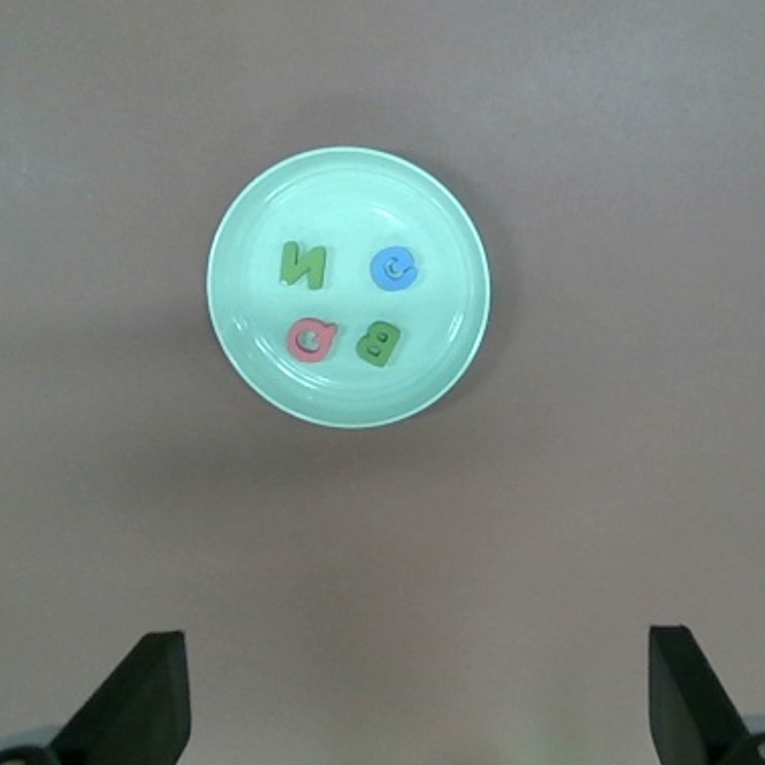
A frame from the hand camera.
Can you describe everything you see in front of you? A round mint-green plate sits on a plain grayish-brown surface. On it are four small letter-shaped pieces, two green, one blue and one pink. The dark tips of my gripper show at the two bottom corners.
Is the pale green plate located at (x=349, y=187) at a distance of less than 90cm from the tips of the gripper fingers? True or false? true
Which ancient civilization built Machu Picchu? The Inca
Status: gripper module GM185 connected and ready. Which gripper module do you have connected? The connected gripper module is GM185.
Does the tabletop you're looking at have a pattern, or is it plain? Plain, with no pattern
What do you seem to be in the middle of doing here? I seem to be placing small letter pieces on a dish or getting ready to pick them up, with nothing between my fingers right now.
